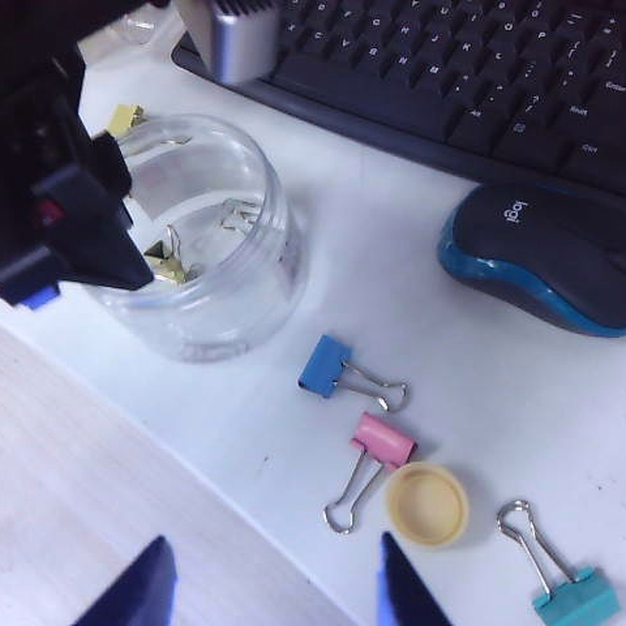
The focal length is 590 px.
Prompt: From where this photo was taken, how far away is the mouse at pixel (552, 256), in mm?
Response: ~249 millimeters

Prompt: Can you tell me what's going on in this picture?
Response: A robot's gripper hovers over a white desk holding a clear round jar, several colourful binder clips, a small yellowish round cap, a keyboard and a computer mouse.

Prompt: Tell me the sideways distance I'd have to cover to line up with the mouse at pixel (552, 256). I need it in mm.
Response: Right: 97 millimeters

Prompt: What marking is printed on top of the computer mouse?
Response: It has the lettering "logi" in a light colour.

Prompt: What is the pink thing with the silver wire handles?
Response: It's a binder clip.

